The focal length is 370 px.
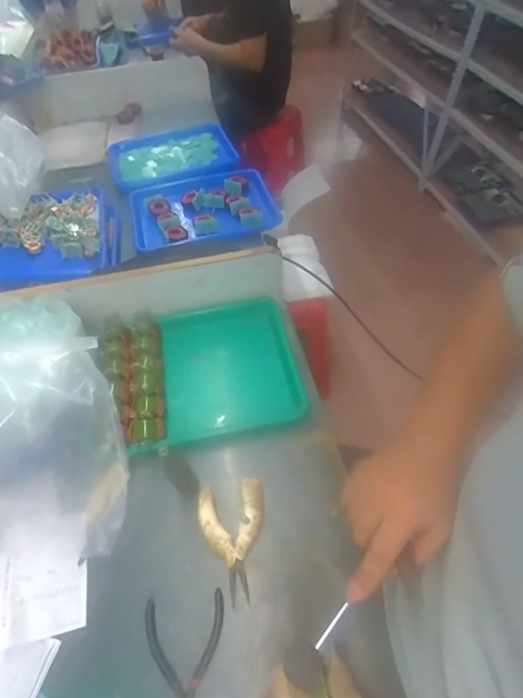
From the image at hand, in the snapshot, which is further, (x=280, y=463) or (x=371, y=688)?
(x=280, y=463)

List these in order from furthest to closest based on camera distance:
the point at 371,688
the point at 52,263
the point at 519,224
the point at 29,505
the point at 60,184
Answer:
the point at 519,224, the point at 60,184, the point at 52,263, the point at 29,505, the point at 371,688

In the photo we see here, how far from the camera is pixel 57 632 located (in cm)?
42.3

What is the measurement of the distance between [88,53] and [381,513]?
1.567 meters

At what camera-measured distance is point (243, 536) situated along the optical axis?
46.0 cm

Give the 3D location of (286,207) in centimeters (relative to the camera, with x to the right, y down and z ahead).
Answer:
(10.2, -56.5, 146.6)

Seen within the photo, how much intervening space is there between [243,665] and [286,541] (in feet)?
0.431

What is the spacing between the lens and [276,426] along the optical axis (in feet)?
1.823

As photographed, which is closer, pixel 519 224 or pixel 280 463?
pixel 280 463

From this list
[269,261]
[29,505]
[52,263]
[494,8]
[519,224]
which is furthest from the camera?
[519,224]

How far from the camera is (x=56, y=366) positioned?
463mm

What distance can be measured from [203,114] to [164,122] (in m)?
0.139

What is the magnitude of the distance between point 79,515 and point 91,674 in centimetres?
16.7

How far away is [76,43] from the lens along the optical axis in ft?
3.919

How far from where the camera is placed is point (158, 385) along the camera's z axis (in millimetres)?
585

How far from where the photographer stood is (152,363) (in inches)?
23.12

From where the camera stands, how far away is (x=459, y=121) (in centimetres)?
207.5

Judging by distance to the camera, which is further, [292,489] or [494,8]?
[494,8]

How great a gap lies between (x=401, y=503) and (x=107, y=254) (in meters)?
0.675

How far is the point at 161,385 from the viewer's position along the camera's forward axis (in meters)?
0.590

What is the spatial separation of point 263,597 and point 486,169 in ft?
8.238

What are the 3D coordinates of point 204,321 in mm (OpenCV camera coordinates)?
(-103, -51, 667)

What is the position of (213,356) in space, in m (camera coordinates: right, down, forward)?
(-0.085, 0.013, 0.645)
